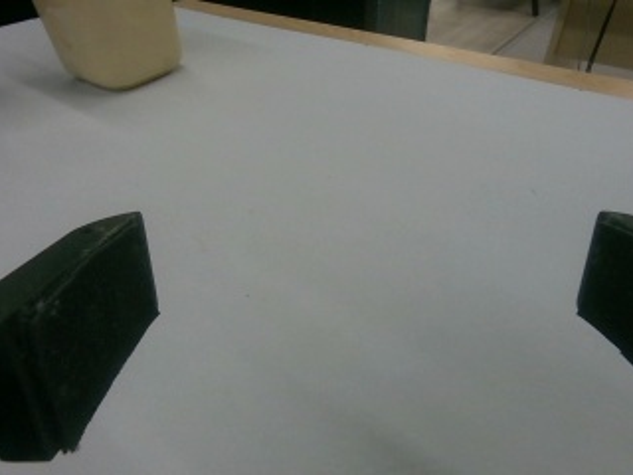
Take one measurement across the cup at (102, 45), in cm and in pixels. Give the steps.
Actual span ≈ 10.1 cm
Opposite edges: (52, 45), (179, 45)
Span in pixels = 179 − 52 = 127 px
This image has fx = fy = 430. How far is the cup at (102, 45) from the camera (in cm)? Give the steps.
Distance from the camera = focal length × actual span ÷ span in pixels = 430 × 10.1 ÷ 127 = 34.2 cm
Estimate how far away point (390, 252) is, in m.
0.206
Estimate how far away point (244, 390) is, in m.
0.154
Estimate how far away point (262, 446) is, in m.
0.139
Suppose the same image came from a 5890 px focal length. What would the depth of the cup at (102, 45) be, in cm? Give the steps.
Distance from the camera = focal length × actual span ÷ span in pixels = 5890 × 10.1 ÷ 127 = 468.4 cm
